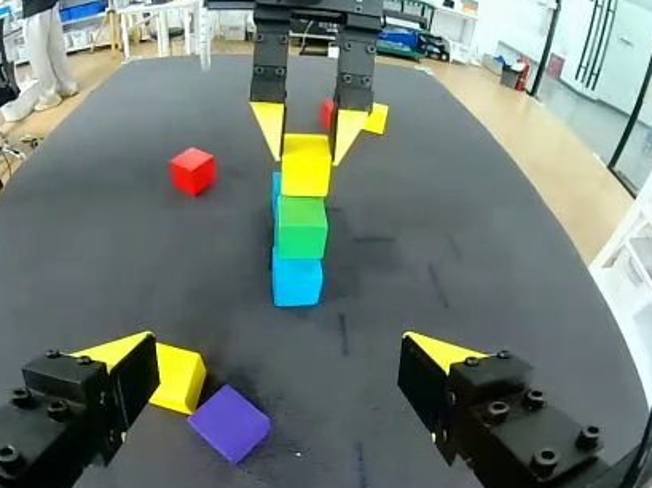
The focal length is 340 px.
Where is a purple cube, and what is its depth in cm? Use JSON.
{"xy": [233, 426], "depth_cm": 13.9}
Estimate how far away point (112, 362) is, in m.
0.077
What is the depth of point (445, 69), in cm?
341.1
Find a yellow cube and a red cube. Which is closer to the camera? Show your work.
Yellow cube: pixel (306, 152), depth ≈ 20.8 cm
Red cube: pixel (193, 168), depth ≈ 29.0 cm
Depths: 20.8 < 29.0
Closer to the camera: yellow cube
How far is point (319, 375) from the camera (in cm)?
19.1
